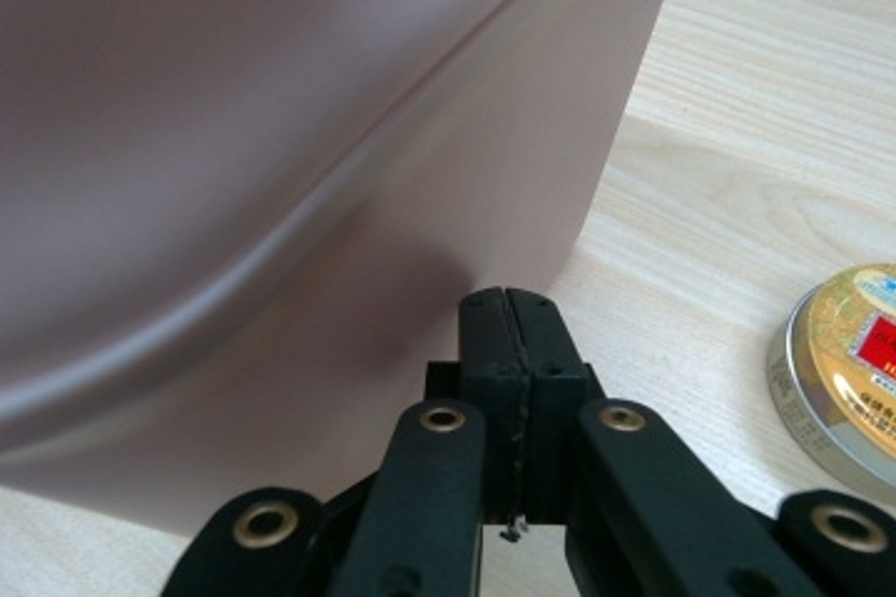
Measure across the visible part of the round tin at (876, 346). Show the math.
Actual span: about 6.6 cm
Opposite edges: (876, 264), (876, 486)
Span in the image = 486 - 264 = 222 px
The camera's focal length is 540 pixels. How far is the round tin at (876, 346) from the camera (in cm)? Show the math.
Depth = focal length * actual span / span in the image = 540 * 6.6 / 222 = 16.1 cm
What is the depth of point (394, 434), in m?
0.069
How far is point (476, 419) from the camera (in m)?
0.071
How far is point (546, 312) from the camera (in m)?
0.101
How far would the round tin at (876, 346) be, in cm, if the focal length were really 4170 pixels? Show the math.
Depth = focal length * actual span / span in the image = 4170 * 6.6 / 222 = 124.0 cm
